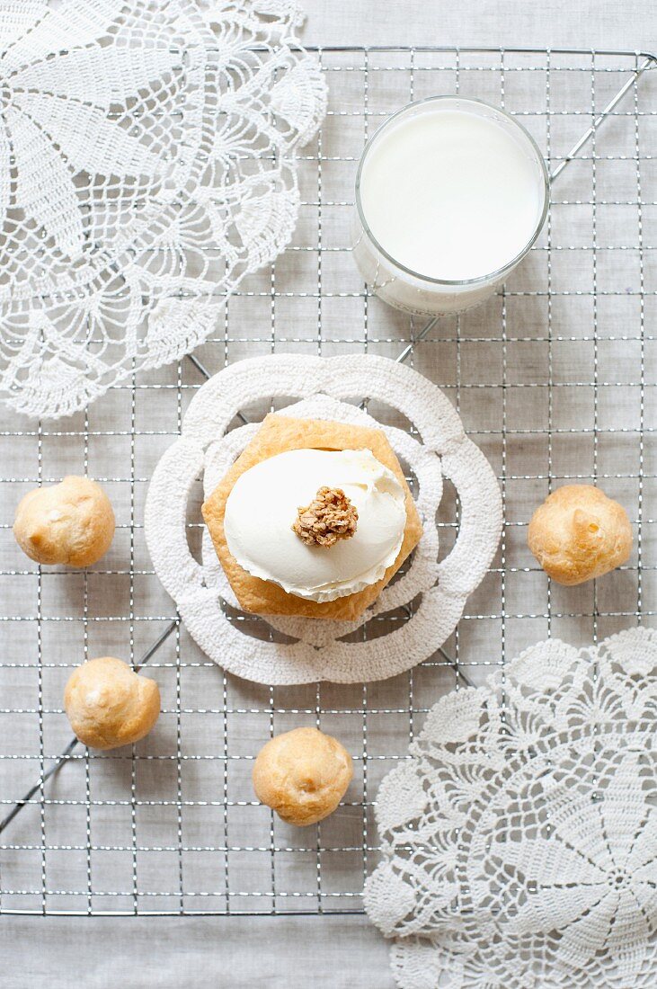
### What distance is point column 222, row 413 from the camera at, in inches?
About 21.5 inches from the camera.

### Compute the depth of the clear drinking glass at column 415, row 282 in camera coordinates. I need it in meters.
It's roughly 0.511 meters from the lens.

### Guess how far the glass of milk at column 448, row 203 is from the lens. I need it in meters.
I'd say 0.513 meters.

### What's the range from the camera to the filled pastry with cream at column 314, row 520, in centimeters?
Somewhere near 47.4 centimeters.

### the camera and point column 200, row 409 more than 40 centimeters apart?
yep

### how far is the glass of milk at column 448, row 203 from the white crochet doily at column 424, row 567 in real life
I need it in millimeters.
It's about 155 millimeters.

